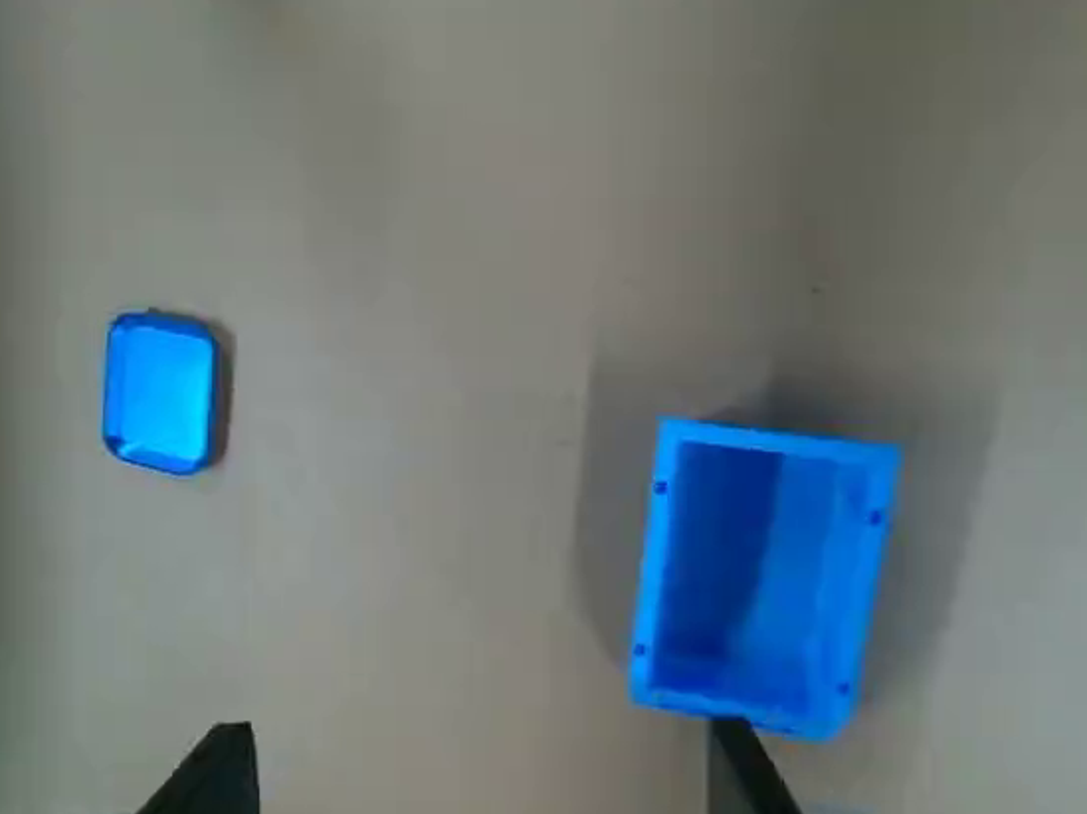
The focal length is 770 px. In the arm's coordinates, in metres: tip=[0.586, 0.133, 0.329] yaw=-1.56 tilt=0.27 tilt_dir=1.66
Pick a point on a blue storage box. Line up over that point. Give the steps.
Blue storage box: at (769, 521)
Where the gripper would land: (661, 473)
Error right in the picture ~ 0.064 m
Error up in the picture ~ -0.027 m
Picture right, in the arm's axes = (cos(yaw), sin(yaw)) = (cos(-1.56), sin(-1.56)) = (0.011, -1.000)
Picture up, in the arm's axes = (-sin(yaw), cos(yaw)) = (1.000, 0.011)
Move = error right * picture right + error up * picture up = 0.064 * (0.011, -1.000) + (-0.027) * (1.000, 0.011) = (-0.026, -0.064) m
Goal = tip + move = (0.586, 0.133) + (-0.026, -0.064) = (0.560, 0.069) m
Distance to move = sqrt((-0.026)**2 + (-0.064)**2) = 0.069 m
Lined up to begin with (within 0.02 m)? 0.069 >= 0.02, so no
